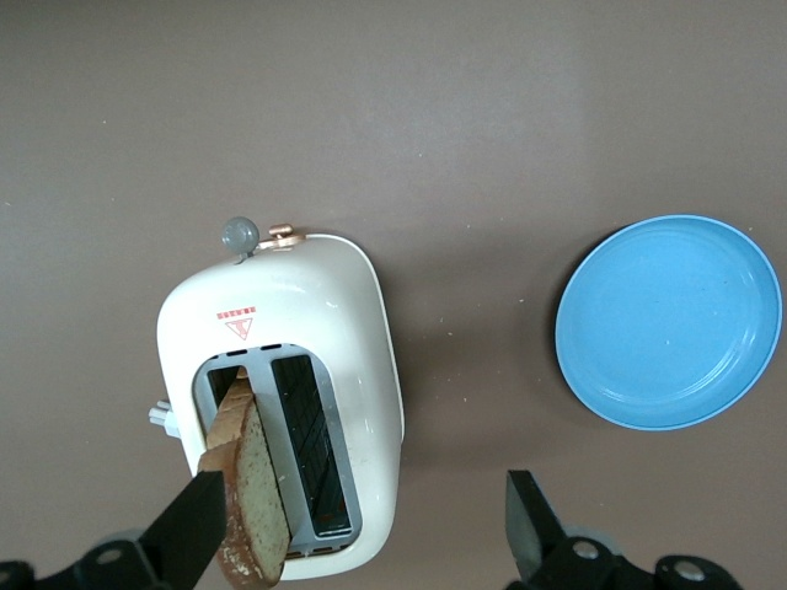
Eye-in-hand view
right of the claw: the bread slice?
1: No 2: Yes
1
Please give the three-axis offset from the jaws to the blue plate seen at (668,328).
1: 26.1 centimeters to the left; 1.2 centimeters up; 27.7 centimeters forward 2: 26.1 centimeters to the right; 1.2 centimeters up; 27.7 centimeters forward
2
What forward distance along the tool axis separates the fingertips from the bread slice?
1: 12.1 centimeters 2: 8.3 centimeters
2
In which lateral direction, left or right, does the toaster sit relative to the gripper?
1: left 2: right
1
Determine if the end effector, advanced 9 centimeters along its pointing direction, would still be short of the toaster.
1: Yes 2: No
1
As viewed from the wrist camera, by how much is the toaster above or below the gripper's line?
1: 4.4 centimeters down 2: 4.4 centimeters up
2
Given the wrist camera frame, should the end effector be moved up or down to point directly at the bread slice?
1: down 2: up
1
